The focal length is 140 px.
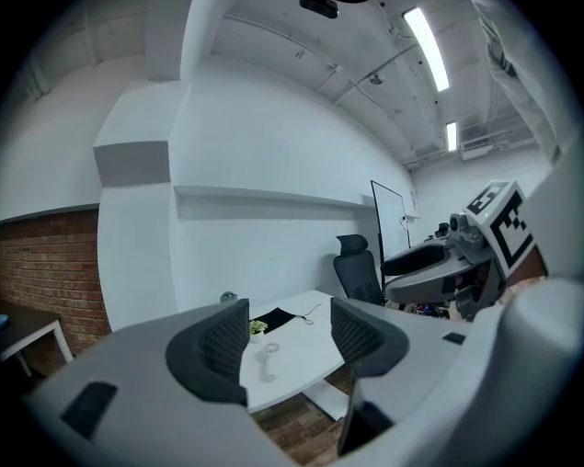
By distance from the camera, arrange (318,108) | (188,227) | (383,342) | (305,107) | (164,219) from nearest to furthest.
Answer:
(383,342)
(164,219)
(188,227)
(305,107)
(318,108)

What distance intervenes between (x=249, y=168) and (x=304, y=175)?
425 millimetres

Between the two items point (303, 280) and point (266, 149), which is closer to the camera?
point (266, 149)

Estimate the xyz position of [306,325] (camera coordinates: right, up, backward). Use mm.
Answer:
(66, -414, -553)

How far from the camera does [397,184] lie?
7.980ft

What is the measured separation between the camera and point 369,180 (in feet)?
5.30

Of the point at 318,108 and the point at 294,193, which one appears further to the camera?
the point at 318,108

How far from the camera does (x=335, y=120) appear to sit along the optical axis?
56.92 inches

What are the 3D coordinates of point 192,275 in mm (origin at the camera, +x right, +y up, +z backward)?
(-568, -242, -679)

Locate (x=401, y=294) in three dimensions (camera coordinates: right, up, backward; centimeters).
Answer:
(11.7, -6.6, -11.9)

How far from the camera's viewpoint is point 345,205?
1380 millimetres

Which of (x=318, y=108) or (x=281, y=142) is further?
(x=318, y=108)

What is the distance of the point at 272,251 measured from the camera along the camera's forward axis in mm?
964

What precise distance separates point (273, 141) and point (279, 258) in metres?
0.87

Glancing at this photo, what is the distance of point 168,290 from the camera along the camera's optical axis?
0.47 m

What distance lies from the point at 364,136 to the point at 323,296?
2490 mm

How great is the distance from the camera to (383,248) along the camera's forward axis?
4.042 feet

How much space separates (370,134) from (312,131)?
70.71 inches

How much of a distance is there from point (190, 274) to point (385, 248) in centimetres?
165.5

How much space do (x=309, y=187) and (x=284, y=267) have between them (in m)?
0.63

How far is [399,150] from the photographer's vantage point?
2.62 meters

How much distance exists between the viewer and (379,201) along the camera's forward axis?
1335 millimetres

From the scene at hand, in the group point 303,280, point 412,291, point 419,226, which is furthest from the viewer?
point 419,226
